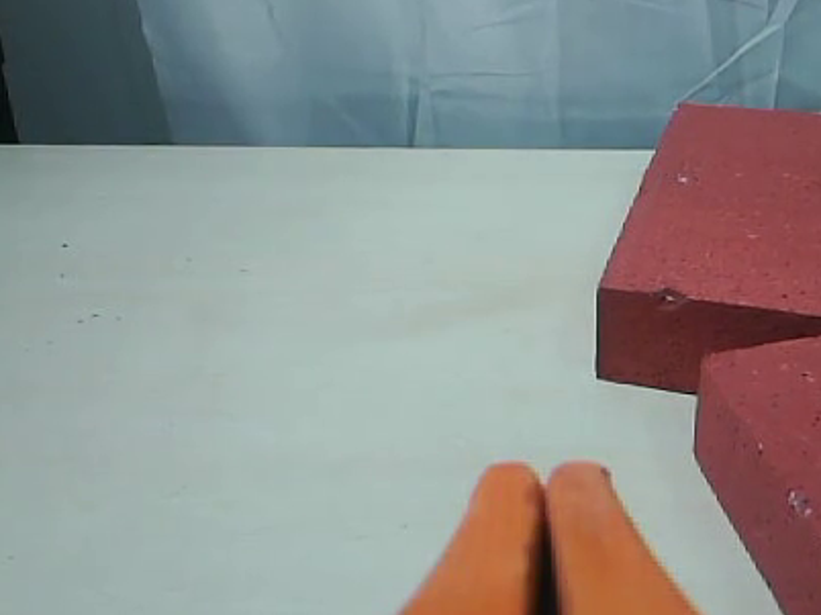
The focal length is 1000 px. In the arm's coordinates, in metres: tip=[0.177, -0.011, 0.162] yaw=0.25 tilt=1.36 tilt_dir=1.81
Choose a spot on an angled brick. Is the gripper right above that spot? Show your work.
Angled brick: at (752, 227)
Going straight down, the gripper lands: below the picture
Error right in the picture: about 0.112 m
Error up in the picture: about 0.337 m
Picture right, in the arm's axes = (cos(yaw), sin(yaw)) = (cos(0.25), sin(0.25)) = (0.969, 0.247)
Picture up, in the arm's axes = (-sin(yaw), cos(yaw)) = (-0.247, 0.969)
Move = error right * picture right + error up * picture up = 0.112 * (0.969, 0.247) + 0.337 * (-0.247, 0.969) = (0.025, 0.354) m
Target = tip + move = (0.177, -0.011) + (0.025, 0.354) = (0.202, 0.343) m
Length of the move = sqrt(0.025^2 + 0.354^2) = 0.355 m
Lined up (within 0.02 m)? 0.355 >= 0.02, so no
